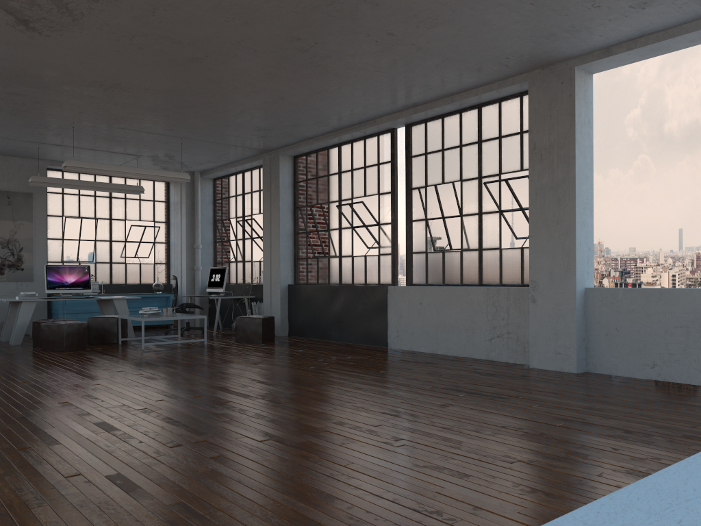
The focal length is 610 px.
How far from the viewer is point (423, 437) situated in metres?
3.77

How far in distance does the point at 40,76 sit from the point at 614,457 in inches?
268

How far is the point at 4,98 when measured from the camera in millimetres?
7553

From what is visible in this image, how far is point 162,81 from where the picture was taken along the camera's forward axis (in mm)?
6934

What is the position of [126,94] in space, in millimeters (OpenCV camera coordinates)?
(-2738, -2267, 7411)

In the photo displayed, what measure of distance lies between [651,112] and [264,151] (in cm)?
2877

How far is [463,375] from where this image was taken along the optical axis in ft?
20.3

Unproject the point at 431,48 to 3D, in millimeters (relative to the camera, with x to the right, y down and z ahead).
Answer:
(801, -2285, 5990)

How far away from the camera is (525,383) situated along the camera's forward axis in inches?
225

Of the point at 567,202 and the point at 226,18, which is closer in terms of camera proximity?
the point at 226,18

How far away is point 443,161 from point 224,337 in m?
4.89

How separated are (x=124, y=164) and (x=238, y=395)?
26.6 ft

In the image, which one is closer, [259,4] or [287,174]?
[259,4]

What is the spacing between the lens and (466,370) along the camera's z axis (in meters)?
6.50

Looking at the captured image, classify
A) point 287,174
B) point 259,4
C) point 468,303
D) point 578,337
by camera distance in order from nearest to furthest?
point 259,4, point 578,337, point 468,303, point 287,174

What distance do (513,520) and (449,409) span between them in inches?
83.2

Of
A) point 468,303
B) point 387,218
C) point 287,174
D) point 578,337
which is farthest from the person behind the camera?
point 287,174

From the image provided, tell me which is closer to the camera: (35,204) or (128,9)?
(128,9)

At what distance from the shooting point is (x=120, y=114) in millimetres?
8297

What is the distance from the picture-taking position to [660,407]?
182 inches

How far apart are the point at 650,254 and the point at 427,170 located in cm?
2850

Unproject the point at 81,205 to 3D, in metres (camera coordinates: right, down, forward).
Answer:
(-5.38, -1.48, 12.16)

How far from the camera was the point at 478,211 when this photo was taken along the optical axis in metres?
7.59
